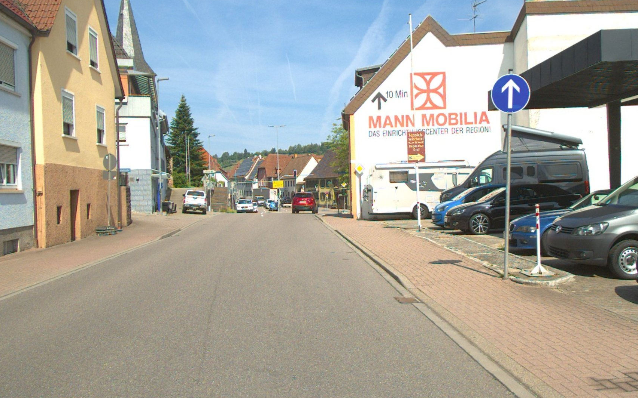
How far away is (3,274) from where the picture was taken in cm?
1251

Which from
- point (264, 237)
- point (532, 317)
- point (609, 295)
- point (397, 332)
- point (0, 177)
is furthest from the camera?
point (264, 237)

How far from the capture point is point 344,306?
8.30m

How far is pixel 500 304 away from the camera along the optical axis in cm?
824

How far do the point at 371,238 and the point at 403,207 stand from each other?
11.6 metres

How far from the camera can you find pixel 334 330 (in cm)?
701

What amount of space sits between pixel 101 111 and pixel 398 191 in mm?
14814

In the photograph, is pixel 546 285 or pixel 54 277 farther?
pixel 54 277

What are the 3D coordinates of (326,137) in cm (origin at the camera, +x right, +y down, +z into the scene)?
(76, -580, 5940)

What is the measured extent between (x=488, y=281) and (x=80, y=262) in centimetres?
997

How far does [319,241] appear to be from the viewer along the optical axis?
19359 mm

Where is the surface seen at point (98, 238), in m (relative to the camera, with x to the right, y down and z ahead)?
(-8.02, 1.37, 21.94)

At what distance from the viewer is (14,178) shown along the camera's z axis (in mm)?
16998

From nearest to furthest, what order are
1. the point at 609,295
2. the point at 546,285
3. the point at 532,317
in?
the point at 532,317, the point at 609,295, the point at 546,285

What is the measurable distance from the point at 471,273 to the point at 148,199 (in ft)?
98.9

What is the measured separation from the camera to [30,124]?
1758cm

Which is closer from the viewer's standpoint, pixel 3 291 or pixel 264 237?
pixel 3 291

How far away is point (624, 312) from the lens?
24.0 ft

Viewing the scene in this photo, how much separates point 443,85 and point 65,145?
812 inches

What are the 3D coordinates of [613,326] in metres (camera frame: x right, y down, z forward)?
(3.22, 1.33, 6.65)

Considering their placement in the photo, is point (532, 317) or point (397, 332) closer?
point (397, 332)

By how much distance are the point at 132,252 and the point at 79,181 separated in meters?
4.99

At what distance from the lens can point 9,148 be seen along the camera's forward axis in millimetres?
16017
